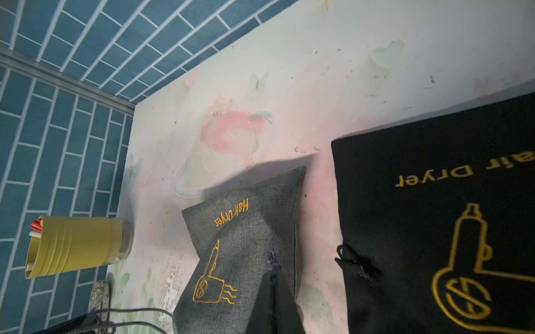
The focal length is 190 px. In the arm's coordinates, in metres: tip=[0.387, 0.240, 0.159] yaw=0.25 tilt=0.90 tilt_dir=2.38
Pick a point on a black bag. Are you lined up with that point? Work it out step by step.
Black bag: pixel (435, 180)
Spot straight below the gripper: (343, 251)
Error right in the image ≈ 0.085 m
Error up in the image ≈ 0.059 m
Image right, in the arm's axes = (cos(yaw), sin(yaw)) = (cos(0.25), sin(0.25)) = (0.969, 0.247)
Image up, in the arm's axes = (-sin(yaw), cos(yaw)) = (-0.247, 0.969)
Move = error right × image right + error up × image up = 0.085 × (0.969, 0.247) + 0.059 × (-0.247, 0.969) = (0.068, 0.078) m
New position = tip + move = (0.387, 0.240) + (0.068, 0.078) = (0.455, 0.318) m
Distance to move = √(0.068² + 0.078²) = 0.103 m
Lined up (within 0.02 m)? 0.103 ≥ 0.02, so no
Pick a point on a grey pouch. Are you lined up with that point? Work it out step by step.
Grey pouch: pixel (242, 224)
Spot straight below the gripper: (343, 251)
Error right in the image ≈ -0.087 m
Error up in the image ≈ 0.026 m
Image right, in the arm's axes = (cos(yaw), sin(yaw)) = (cos(0.25), sin(0.25)) = (0.969, 0.247)
Image up, in the arm's axes = (-sin(yaw), cos(yaw)) = (-0.247, 0.969)
Move = error right × image right + error up × image up = -0.087 × (0.969, 0.247) + 0.026 × (-0.247, 0.969) = (-0.091, 0.004) m
New position = tip + move = (0.387, 0.240) + (-0.091, 0.004) = (0.296, 0.244) m
Distance to move = √((-0.091)² + 0.004²) = 0.091 m
Lined up (within 0.02 m)? 0.091 ≥ 0.02, so no
